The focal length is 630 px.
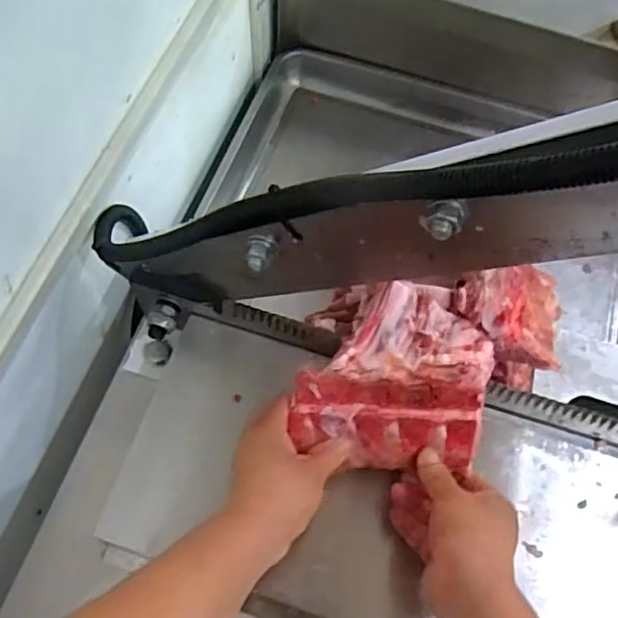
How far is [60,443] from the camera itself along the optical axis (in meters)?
0.699

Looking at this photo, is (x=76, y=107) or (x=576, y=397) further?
(x=576, y=397)

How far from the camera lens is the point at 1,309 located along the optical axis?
51.0 cm

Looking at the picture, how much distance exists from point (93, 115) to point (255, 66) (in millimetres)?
468

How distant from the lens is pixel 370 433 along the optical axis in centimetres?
48.2

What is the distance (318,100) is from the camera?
3.260ft

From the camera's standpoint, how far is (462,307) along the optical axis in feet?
1.768

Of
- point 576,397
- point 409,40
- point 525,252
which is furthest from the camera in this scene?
point 409,40

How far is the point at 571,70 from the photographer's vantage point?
0.855 m

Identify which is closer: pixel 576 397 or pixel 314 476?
pixel 314 476

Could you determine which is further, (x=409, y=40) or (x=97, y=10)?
(x=409, y=40)

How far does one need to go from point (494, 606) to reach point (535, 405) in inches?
8.83

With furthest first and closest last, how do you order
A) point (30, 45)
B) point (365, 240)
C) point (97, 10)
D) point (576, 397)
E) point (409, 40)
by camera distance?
point (409, 40) → point (576, 397) → point (97, 10) → point (30, 45) → point (365, 240)

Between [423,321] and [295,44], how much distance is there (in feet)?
2.109

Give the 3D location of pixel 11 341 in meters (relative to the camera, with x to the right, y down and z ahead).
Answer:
(-0.245, 0.027, 0.521)

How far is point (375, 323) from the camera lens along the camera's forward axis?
0.541 meters

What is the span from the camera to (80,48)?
0.504 meters

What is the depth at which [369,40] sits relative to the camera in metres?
0.951

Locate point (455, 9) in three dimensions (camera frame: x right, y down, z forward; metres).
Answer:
(0.207, -0.424, 0.894)

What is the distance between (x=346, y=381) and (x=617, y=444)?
26.0 centimetres

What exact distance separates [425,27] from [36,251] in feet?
2.187

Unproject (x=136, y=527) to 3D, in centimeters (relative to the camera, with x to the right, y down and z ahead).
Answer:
(-13.6, 17.2, 49.7)

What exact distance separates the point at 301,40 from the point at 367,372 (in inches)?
27.51
